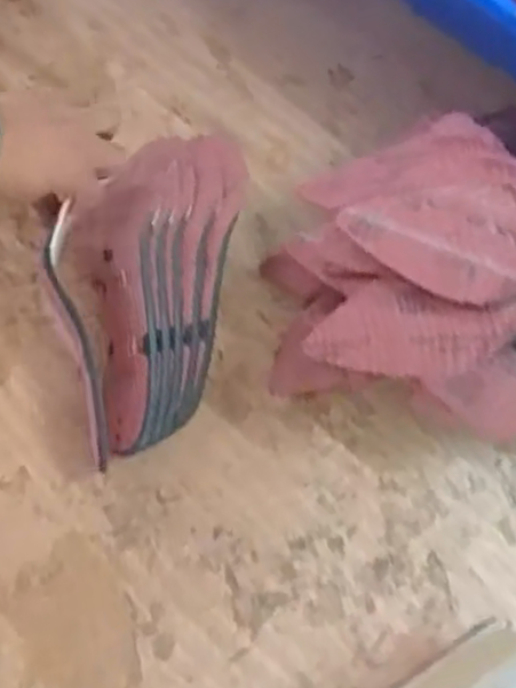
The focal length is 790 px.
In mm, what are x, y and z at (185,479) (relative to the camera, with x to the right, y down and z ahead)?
(-55, 95, 608)

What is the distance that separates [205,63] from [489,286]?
1.190 feet

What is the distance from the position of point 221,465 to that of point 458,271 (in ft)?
0.76

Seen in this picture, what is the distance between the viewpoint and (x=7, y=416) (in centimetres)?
60.0

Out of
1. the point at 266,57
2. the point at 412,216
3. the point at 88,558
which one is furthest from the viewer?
the point at 266,57

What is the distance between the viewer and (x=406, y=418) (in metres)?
0.64

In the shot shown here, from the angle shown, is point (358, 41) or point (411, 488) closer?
point (411, 488)

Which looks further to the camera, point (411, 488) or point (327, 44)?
point (327, 44)

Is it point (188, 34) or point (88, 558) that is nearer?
point (88, 558)

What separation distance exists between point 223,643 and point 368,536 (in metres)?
0.13

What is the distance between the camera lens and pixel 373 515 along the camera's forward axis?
0.62 metres

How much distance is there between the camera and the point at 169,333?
586 mm

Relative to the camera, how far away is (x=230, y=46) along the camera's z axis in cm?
72.7

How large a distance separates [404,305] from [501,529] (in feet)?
0.67

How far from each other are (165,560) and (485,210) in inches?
12.94

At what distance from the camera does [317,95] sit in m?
0.71

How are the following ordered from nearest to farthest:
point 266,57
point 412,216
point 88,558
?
point 412,216
point 88,558
point 266,57

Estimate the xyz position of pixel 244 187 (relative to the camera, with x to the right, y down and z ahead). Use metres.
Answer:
(-0.011, -0.128, 0.621)

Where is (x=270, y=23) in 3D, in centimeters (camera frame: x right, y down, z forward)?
(1.3, -31.5, 73.2)

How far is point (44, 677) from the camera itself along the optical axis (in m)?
0.56

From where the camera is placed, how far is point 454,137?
0.59 m

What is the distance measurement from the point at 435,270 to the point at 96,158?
25.3 centimetres

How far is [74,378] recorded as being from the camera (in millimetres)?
615
